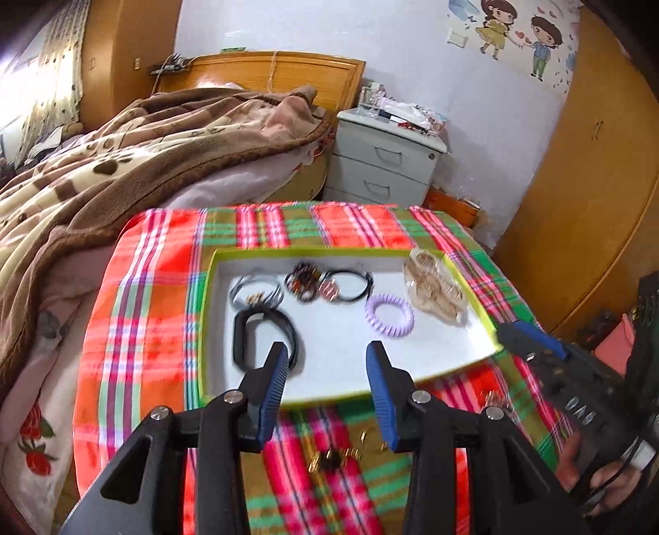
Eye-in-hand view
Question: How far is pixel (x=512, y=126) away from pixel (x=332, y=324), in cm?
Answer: 142.6

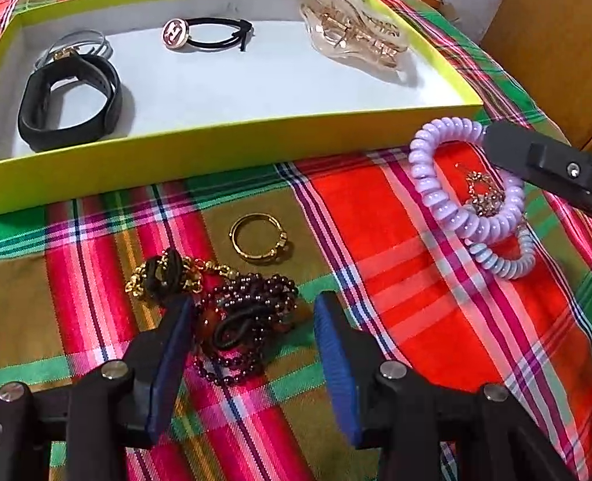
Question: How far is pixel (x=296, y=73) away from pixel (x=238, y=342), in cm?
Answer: 16.5

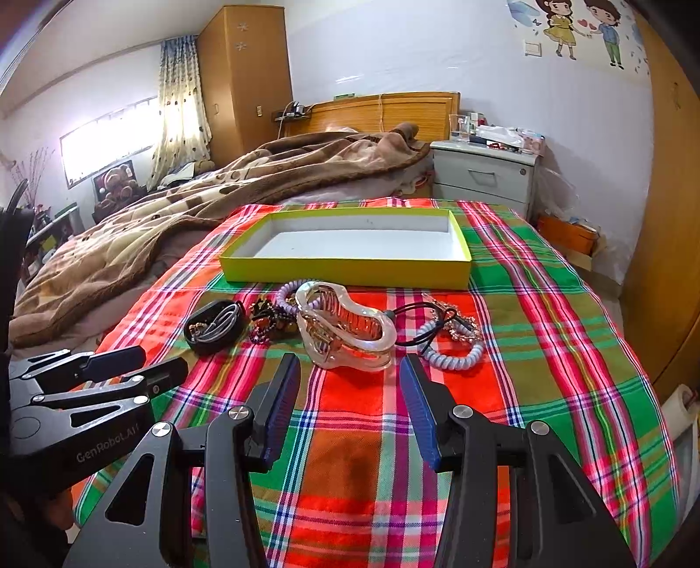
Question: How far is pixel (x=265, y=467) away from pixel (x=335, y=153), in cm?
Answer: 129.2

